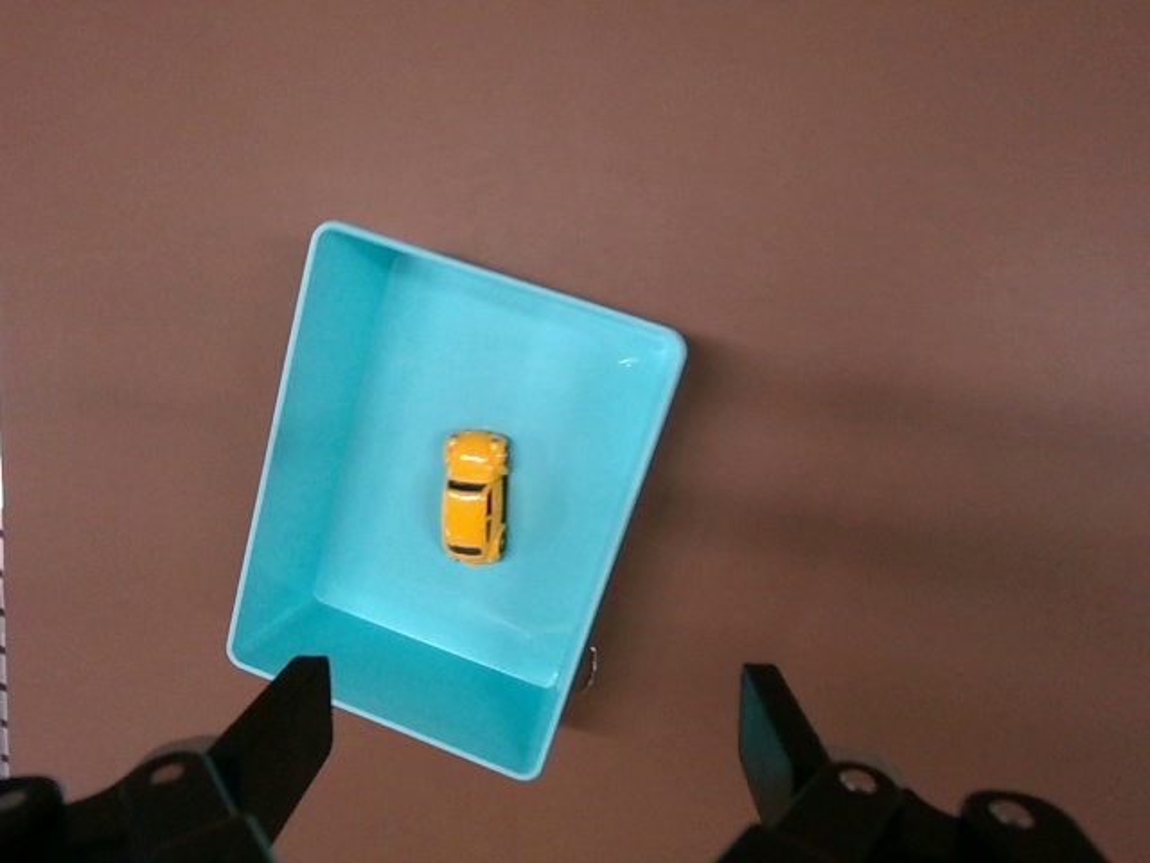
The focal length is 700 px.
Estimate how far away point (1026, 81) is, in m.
0.44
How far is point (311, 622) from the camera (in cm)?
55.6
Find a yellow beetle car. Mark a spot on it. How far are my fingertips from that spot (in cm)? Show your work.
Where the fingertips would meet: pixel (536, 702), depth ≈ 16.4 cm
Yellow beetle car: pixel (473, 453), depth ≈ 51.0 cm
Ahead = object depth - fingertip depth = 51.0 - 16.4 = 34.6 cm
Right of the fingertips ≈ -6.8 cm
Down from the fingertips ≈ -5.1 cm
Distance = √(ahead² + right² + down²) = √(34.6² + (-6.8)² + (-5.1)²) = 35.6 cm
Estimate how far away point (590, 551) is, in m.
0.54
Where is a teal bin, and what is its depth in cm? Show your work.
Location: (417, 346)
Edge pixels: (360, 714), (505, 277)
Apparent size = √((505 - 360)² + (714 - 277)²) = 460 px
Physical size ≈ 32.6 cm
Distance = focal length × physical size / apparent size = 700 × 32.6 / 460 = 49.6 cm
